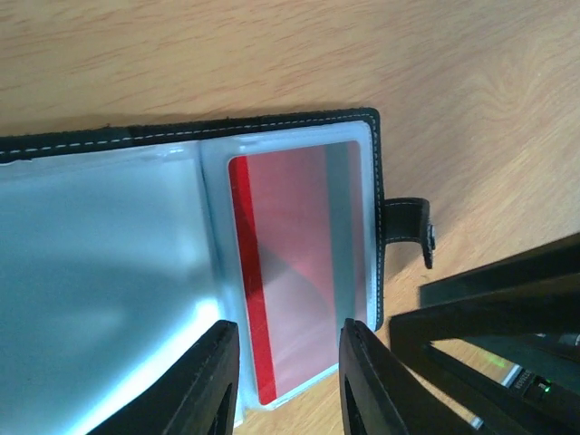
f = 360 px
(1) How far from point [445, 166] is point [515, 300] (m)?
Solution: About 0.107 metres apart.
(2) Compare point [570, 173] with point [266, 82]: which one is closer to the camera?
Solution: Point [266, 82] is nearer the lens.
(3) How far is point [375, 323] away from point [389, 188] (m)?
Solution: My estimate is 0.064 metres.
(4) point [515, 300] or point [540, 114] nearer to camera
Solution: Point [515, 300], I think.
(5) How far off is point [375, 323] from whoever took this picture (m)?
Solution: It's 0.166 metres away.
